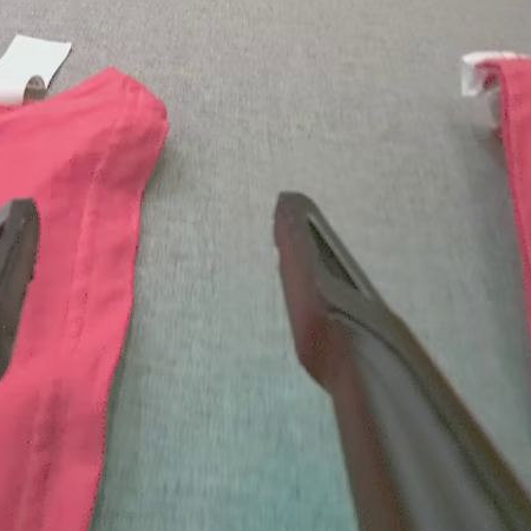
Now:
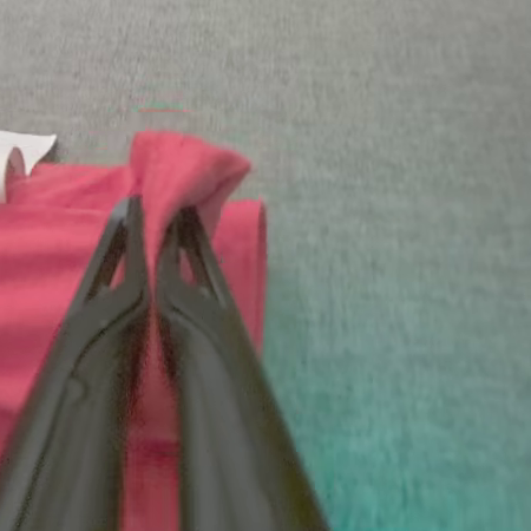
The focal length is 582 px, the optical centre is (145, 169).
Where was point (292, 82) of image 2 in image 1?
[251, 129]
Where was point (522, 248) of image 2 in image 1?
[416, 263]
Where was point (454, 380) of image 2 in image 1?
hidden
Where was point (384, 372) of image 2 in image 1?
hidden
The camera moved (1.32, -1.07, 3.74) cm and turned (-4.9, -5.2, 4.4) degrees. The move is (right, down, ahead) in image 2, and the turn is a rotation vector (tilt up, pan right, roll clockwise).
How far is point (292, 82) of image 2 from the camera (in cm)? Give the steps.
Same point in image 1: (251, 129)
Lens distortion: small
With the camera's turn undone = (251, 129) rotated by (4.9, 5.2, -4.4) degrees = (303, 67)
Disparity in y = 67 - 82 = -15 px
Pixels from centre = 67 - 169 = -102 px
Depth = (focal length * move down - pixels from centre * move ahead) / disparity = (582 * (-1.07) - (-102) * 3.74) / (-15) = (-622.74 - (-381.48)) / (-15) = -241.26 / (-15) = 16.1 cm
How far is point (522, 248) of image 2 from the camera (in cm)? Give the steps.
Same point in image 1: (416, 263)
Lens distortion: small
With the camera's turn undone = (416, 263) rotated by (4.9, 5.2, -4.4) degrees = (485, 192)
Disparity in y = 192 - 248 = -56 px
Pixels from centre = 192 - 169 = 23 px
Depth = (focal length * move down - pixels from centre * move ahead) / disparity = (582 * (-1.07) - 23 * 3.74) / (-56) = (-622.74 - 86.02) / (-56) = -708.76 / (-56) = 12.7 cm
